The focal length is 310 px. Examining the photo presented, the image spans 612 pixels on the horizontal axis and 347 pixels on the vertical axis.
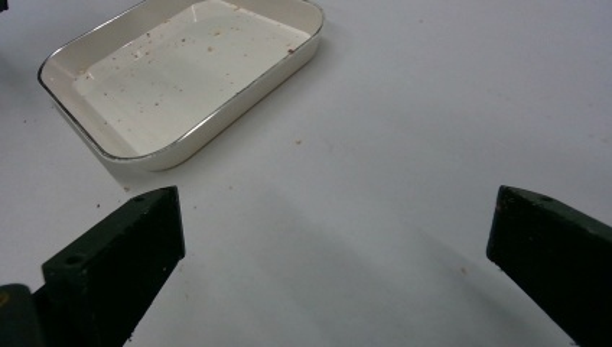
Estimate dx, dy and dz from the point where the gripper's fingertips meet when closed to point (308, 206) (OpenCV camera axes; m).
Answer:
(-0.007, 0.006, 0.024)

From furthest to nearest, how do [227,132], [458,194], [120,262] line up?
1. [227,132]
2. [458,194]
3. [120,262]

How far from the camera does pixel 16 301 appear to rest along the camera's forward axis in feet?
0.170

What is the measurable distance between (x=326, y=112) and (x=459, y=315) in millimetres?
110

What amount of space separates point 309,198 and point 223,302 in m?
0.054

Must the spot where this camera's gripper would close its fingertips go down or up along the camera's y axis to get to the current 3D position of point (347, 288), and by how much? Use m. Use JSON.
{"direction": "down", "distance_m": 0.033}

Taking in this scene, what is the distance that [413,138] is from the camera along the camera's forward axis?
14.8 centimetres

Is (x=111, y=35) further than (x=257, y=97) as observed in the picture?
Yes

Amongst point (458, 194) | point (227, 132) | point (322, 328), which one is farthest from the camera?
point (227, 132)

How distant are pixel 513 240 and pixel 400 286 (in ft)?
0.145

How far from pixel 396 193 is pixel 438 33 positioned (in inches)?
4.66

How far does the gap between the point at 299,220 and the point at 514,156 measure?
0.097 metres

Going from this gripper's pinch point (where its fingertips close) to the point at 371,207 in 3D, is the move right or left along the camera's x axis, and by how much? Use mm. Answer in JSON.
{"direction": "right", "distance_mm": 19}

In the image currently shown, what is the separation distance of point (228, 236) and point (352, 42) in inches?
5.60

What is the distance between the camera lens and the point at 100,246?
0.199 ft

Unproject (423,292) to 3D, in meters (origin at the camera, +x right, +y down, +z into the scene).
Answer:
(0.042, 0.042, 0.109)

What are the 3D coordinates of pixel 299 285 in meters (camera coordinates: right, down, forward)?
(-0.002, 0.042, 0.117)

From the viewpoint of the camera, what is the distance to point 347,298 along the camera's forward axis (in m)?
0.112

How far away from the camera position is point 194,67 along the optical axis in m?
0.204

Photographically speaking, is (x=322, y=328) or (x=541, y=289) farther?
(x=322, y=328)

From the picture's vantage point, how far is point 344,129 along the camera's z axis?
6.22 inches

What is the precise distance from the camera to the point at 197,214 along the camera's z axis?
14.2 centimetres

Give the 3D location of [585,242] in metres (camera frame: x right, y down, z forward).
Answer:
(0.056, 0.013, 0.062)

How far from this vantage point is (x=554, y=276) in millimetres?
68

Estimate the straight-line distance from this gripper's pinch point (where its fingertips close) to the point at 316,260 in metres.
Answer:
0.027

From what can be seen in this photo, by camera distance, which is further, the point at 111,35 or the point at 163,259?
the point at 111,35

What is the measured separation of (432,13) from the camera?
0.667ft
